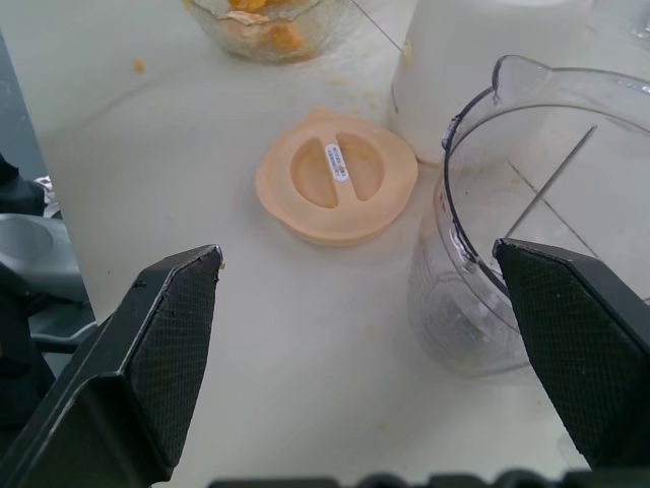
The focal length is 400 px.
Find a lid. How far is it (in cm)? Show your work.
Pixel: (337, 178)
Edge pixels: (284, 135), (392, 220)
Size in the image = sqrt((392 - 284)^2 + (220 - 135)^2) = 137 px
Real size: about 11.3 cm
Distance from the camera = focal length * real size / size in the image = 400 * 11.3 / 137 = 33.0 cm
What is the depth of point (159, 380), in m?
0.07
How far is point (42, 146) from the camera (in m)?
0.38
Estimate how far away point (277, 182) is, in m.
0.32
